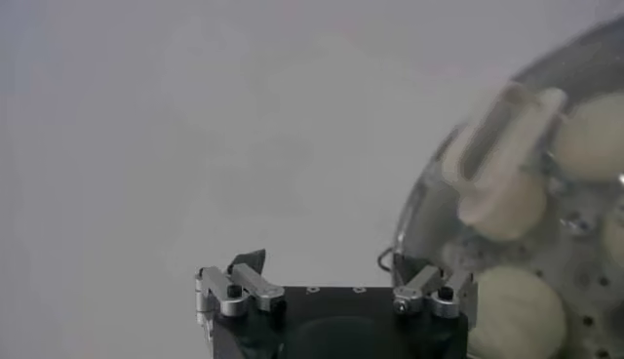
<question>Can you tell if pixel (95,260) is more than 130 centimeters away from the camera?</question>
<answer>no</answer>
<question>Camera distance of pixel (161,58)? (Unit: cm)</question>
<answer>51.7 centimeters</answer>
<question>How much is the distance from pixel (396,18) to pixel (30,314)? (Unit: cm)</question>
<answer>77.7 centimeters</answer>
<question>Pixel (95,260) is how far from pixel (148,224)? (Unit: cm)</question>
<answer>10.2 centimeters</answer>
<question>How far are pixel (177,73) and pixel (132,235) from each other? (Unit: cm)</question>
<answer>27.6 centimeters</answer>
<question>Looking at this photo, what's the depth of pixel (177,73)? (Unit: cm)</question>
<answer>52.1 centimeters</answer>
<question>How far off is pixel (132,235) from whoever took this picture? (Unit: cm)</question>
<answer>52.6 centimeters</answer>
